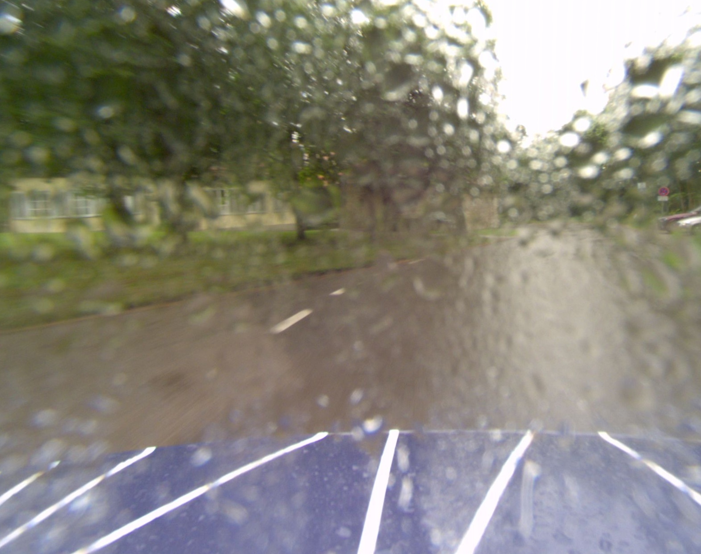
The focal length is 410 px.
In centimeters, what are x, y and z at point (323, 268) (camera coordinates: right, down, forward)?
(-78, -30, 1318)

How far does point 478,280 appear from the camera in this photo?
11.0m

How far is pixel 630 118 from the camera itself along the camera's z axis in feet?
106

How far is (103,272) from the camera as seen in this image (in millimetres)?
10552

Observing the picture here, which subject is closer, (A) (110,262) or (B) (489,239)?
(A) (110,262)

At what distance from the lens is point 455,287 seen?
397 inches

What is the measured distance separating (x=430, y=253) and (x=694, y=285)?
33.4 feet

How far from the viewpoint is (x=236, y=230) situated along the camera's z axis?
30691 mm

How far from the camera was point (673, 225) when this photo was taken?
847 inches

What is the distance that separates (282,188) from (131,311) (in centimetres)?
1853

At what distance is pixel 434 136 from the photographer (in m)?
21.0

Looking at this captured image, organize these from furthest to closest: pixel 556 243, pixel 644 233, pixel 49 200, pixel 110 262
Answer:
pixel 49 200
pixel 644 233
pixel 556 243
pixel 110 262

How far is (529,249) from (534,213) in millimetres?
61364

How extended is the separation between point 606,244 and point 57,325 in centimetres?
2122

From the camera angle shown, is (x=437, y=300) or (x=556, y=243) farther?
(x=556, y=243)

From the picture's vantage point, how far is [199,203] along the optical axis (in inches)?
1190

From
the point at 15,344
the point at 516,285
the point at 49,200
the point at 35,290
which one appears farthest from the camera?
the point at 49,200

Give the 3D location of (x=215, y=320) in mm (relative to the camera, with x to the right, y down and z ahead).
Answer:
(-2405, 750, 7911)

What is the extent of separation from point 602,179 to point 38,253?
5968cm

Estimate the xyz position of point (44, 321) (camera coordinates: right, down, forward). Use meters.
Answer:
(-5.36, 0.73, 8.06)

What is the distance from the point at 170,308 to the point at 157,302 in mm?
299

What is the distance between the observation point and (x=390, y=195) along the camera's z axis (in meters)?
30.8

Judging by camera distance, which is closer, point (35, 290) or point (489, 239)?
point (35, 290)
